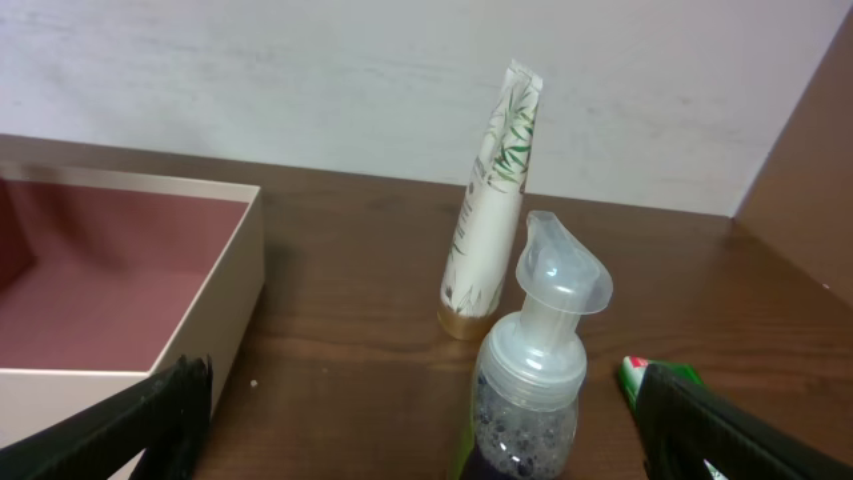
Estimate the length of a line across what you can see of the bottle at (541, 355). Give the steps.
Actual span ≈ 4.2 cm
Endpoints: (483, 341), (585, 367)
Apparent span = √((585 − 483)² + (367 − 341)²) = 105 px
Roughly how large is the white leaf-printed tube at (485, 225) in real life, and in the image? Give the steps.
Actual span ≈ 20.7 cm
Endpoints: (459, 338), (524, 67)
Apparent span = √((524 − 459)² + (338 − 67)²) = 279 px
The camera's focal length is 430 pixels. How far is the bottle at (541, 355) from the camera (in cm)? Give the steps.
Distance = focal length × actual span / apparent span = 430 × 4.2 / 105 = 17.2 cm
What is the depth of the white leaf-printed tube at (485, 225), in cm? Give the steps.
Distance = focal length × actual span / apparent span = 430 × 20.7 / 279 = 31.9 cm
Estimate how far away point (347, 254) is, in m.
0.44
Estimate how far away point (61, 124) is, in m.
0.56
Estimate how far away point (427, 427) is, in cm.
28.0
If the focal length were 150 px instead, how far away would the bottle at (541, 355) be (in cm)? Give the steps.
Distance = focal length × actual span / apparent span = 150 × 4.2 / 105 = 6.0 cm
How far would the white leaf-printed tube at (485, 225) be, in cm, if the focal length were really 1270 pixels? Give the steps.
Distance = focal length × actual span / apparent span = 1270 × 20.7 / 279 = 94.2 cm
